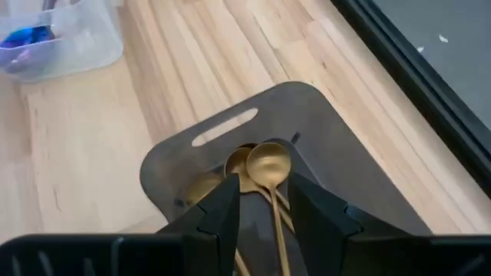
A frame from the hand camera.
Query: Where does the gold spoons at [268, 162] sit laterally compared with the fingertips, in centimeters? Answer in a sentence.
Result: The lateral move that lines the hand up with the gold spoons at [268, 162] is 1.2 centimeters to the right.
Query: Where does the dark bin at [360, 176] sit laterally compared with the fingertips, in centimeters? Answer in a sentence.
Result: The lateral move that lines the hand up with the dark bin at [360, 176] is 10.8 centimeters to the right.
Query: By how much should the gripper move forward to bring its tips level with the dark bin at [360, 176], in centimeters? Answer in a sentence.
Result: The forward offset of the dark bin at [360, 176] from the gripper's fingertips along the tool axis is 12.6 centimeters.
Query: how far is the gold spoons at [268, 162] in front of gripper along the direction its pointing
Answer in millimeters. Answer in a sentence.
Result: The approach depth from the fingertips to the gold spoons at [268, 162] is about 111 millimeters.
